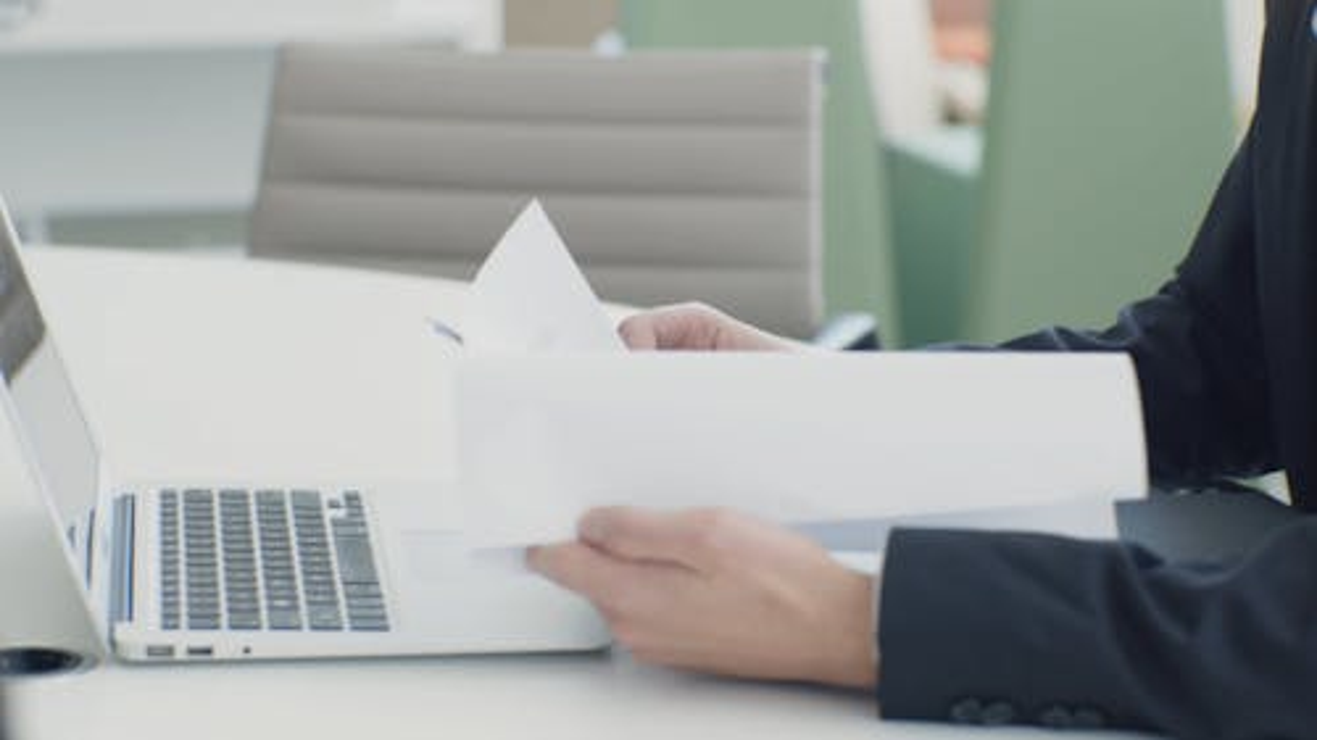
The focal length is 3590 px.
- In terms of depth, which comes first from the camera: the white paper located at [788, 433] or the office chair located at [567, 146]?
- the white paper
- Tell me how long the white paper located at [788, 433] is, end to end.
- 30 cm
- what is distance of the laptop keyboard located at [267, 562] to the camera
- 172 cm
